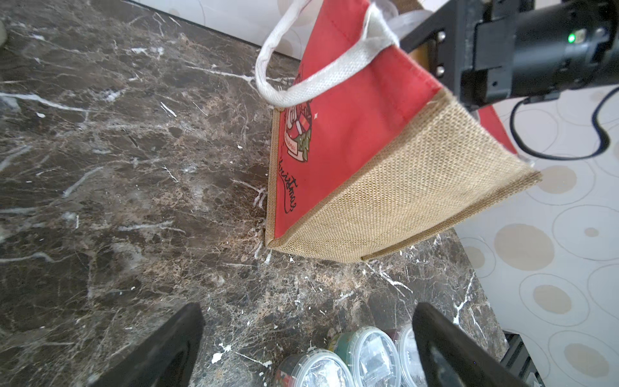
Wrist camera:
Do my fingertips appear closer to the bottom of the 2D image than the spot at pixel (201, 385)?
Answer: no
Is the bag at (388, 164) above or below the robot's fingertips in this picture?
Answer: above
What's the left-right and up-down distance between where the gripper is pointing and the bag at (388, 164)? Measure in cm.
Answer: right 6.0, then up 3.3
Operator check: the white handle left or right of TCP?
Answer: right
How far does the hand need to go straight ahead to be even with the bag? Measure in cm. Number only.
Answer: 9.0
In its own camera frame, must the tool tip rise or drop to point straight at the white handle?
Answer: up
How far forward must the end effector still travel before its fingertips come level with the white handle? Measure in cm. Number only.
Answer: 10.6
